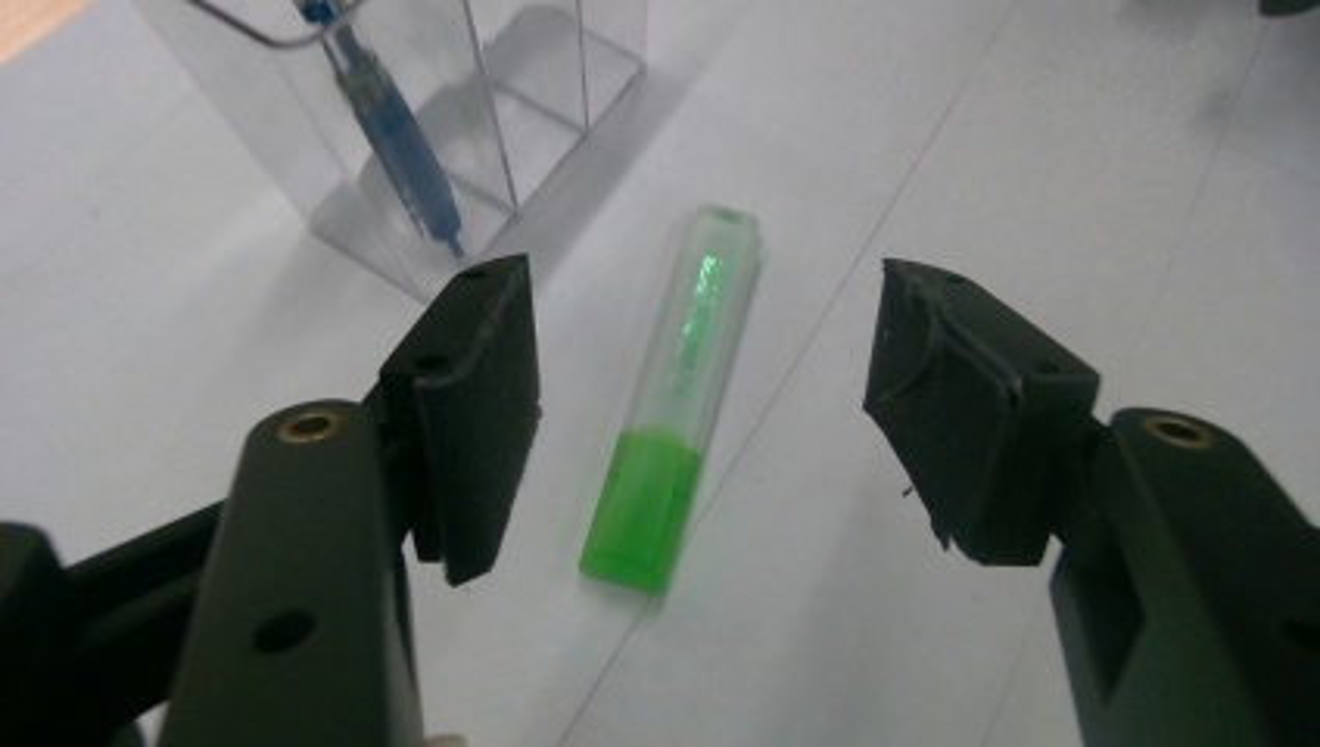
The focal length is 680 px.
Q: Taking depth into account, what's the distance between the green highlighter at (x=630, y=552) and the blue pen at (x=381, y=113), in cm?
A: Roughly 12.1 cm.
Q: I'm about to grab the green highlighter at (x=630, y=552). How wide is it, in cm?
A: Roughly 2.5 cm.
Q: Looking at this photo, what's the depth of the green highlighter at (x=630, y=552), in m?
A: Roughly 0.177 m.
